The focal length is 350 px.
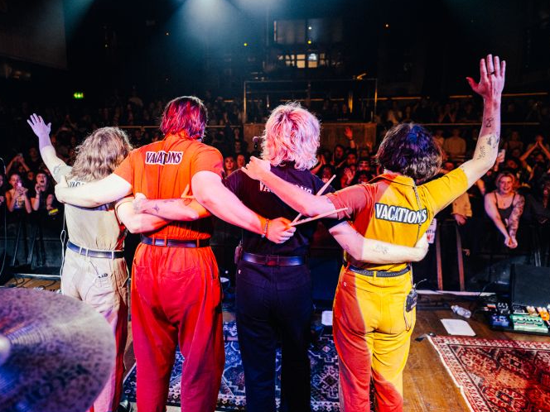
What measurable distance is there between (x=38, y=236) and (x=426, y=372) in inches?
220

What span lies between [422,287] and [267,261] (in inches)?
159

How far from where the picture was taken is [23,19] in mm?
8828

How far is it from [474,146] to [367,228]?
10.3 m

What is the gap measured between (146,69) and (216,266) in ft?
51.6

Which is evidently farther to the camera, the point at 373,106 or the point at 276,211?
the point at 373,106

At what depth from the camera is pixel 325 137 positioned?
36.2 ft

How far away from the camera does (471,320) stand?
13.7ft

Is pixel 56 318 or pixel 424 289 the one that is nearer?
pixel 56 318

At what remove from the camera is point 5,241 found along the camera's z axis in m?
5.20

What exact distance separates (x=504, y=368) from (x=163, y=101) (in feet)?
42.2

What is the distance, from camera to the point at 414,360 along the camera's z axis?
3.30 metres

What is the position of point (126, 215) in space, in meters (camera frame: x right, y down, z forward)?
(-0.80, 0.05, 1.85)

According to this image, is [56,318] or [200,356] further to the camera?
[200,356]

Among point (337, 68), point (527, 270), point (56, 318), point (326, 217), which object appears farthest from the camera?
point (337, 68)

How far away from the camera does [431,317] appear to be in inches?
167

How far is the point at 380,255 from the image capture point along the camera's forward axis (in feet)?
5.79

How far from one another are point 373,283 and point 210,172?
1.01 m

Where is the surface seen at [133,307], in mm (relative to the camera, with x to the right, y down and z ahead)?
(-773, 554, 1879)

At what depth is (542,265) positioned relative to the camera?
16.5 feet

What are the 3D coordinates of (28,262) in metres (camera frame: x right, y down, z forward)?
(-3.92, 0.90, 5.39)

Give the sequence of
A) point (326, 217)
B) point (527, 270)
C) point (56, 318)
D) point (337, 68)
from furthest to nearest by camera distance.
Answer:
point (337, 68)
point (527, 270)
point (326, 217)
point (56, 318)

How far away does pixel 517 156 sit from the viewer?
25.9 feet
